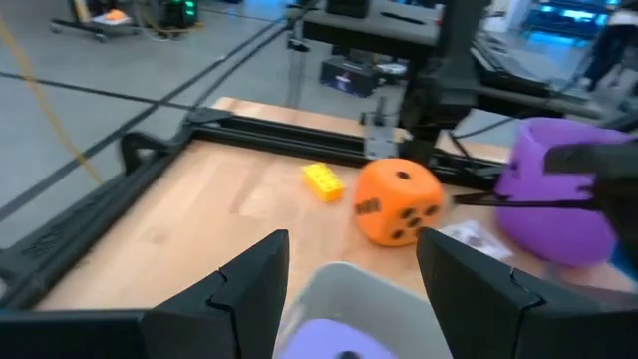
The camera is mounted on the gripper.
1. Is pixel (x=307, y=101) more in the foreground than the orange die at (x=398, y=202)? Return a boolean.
false
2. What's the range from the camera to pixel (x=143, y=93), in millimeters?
2589
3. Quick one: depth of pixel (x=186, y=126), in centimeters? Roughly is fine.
52
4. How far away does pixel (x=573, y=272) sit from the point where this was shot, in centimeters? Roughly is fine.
39
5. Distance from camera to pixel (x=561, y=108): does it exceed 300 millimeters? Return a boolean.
true
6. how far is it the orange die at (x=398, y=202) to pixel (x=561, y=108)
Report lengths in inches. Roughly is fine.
25
